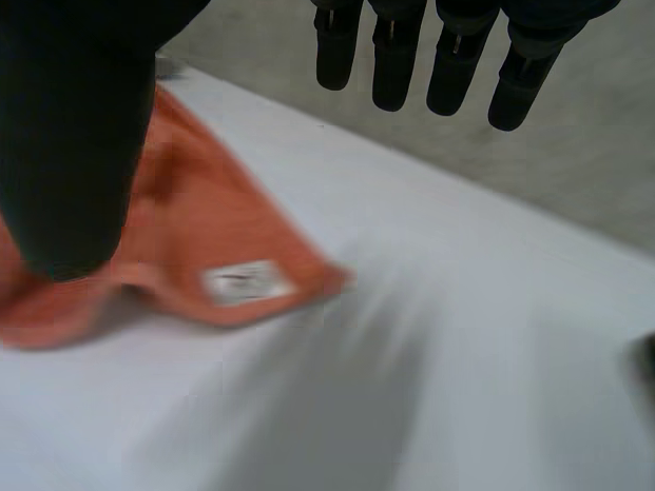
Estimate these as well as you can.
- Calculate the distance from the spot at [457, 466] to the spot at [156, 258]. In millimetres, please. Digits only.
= 217
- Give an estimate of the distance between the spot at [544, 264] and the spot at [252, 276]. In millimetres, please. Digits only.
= 309
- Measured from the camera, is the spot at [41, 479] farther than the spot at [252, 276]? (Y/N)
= N
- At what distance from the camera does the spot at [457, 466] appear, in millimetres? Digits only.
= 215
